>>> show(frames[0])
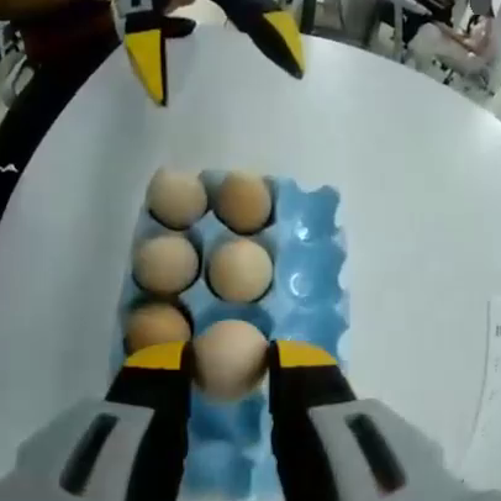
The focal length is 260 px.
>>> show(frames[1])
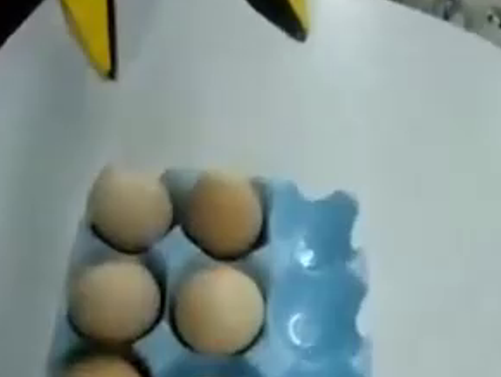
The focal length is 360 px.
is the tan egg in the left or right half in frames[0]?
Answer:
left
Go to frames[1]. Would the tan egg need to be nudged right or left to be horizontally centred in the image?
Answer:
right
